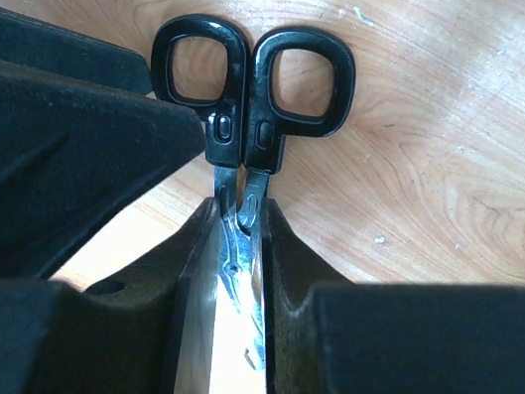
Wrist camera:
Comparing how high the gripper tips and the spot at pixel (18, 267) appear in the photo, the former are higher.
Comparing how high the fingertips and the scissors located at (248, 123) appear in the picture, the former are lower.
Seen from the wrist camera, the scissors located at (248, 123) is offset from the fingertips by 0.3 centimetres to the right.
